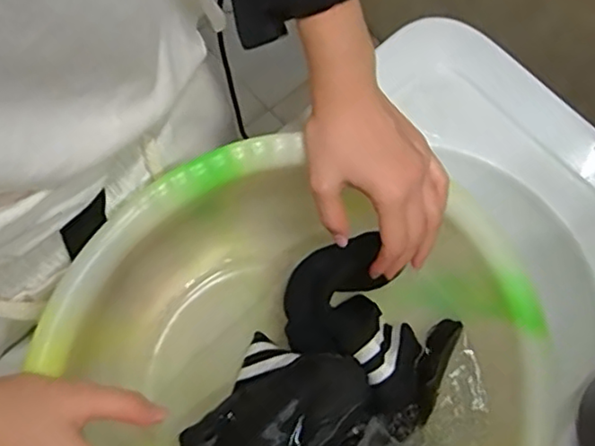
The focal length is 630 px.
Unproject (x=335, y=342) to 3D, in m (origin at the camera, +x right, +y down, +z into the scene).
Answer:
(0.030, 0.094, 0.498)

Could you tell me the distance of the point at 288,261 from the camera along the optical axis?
0.559 meters

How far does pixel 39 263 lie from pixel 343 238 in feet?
0.681

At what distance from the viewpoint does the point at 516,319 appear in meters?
0.493

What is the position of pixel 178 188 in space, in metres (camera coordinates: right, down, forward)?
(-0.080, -0.023, 0.427)

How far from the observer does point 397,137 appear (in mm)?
433

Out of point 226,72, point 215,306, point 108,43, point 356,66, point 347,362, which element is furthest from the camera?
point 226,72

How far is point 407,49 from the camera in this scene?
634 mm

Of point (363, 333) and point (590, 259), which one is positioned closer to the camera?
point (363, 333)

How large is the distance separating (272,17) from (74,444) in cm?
28.8

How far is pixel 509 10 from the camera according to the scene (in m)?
1.157

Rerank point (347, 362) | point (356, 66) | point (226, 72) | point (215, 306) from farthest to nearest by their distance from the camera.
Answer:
point (226, 72)
point (215, 306)
point (347, 362)
point (356, 66)

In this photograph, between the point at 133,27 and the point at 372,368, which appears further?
the point at 372,368

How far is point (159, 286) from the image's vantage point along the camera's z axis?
1.739ft

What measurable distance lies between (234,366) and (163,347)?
6.2 cm

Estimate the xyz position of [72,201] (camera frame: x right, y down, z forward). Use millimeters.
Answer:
(-126, -12, 357)

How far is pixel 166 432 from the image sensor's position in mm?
516

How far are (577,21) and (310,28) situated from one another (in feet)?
2.789

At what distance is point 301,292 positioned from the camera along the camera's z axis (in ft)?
1.704

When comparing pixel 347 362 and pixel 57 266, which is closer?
pixel 57 266

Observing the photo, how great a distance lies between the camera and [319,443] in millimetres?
486

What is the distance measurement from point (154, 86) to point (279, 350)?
0.242 m

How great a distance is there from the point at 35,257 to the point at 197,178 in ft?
0.374
